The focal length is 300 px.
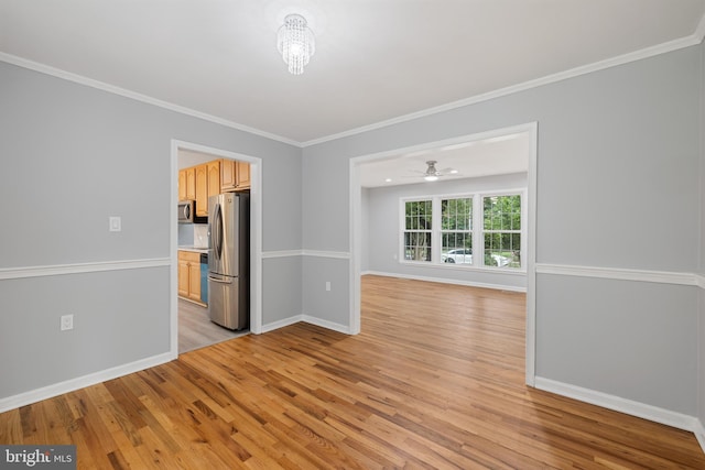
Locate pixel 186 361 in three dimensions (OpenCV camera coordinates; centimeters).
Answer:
(-165, 126, 301)

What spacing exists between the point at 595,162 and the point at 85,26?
360 cm

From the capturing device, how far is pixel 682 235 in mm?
2025

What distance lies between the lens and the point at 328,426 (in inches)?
79.7

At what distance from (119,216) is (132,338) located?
44.1 inches

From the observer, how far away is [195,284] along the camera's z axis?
5.13 m

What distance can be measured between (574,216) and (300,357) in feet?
9.15

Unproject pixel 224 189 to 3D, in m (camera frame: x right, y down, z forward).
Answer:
(-1.99, -0.70, 4.70)

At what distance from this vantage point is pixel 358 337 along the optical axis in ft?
12.2

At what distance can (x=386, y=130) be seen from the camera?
3.53 meters

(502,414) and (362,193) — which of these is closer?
(502,414)

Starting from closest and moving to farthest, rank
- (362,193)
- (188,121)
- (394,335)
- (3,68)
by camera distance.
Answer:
(3,68) < (188,121) < (394,335) < (362,193)

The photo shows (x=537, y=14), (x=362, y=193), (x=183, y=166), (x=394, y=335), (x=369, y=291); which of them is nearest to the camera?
(x=537, y=14)

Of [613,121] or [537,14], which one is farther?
[613,121]

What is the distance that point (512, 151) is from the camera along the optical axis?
4742 millimetres

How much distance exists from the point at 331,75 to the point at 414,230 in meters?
6.19

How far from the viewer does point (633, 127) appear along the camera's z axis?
216 centimetres

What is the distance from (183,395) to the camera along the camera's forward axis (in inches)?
94.0

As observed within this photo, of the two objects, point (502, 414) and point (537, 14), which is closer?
point (537, 14)

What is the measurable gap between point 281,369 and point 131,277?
161 centimetres

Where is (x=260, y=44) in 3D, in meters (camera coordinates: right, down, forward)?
(-0.61, -1.27, 2.02)

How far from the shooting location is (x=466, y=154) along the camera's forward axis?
16.3 feet

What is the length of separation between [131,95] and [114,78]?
0.81 ft
